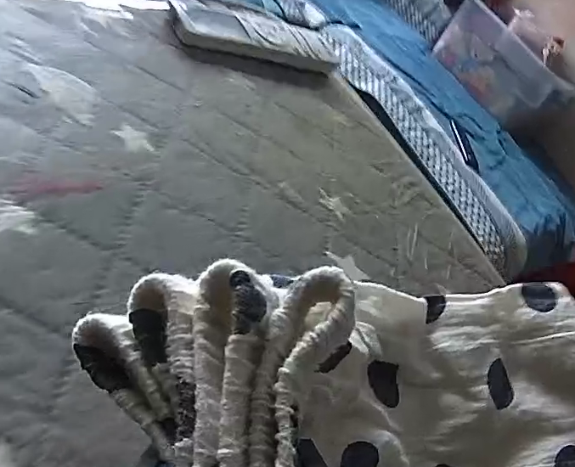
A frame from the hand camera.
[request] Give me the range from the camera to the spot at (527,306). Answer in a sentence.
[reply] From the lens, the spot at (527,306) is about 9.6 inches away.
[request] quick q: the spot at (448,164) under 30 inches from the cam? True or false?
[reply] False
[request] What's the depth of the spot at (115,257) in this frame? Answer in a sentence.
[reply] The spot at (115,257) has a depth from the camera of 10.8 inches.
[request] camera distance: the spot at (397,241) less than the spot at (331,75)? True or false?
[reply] True
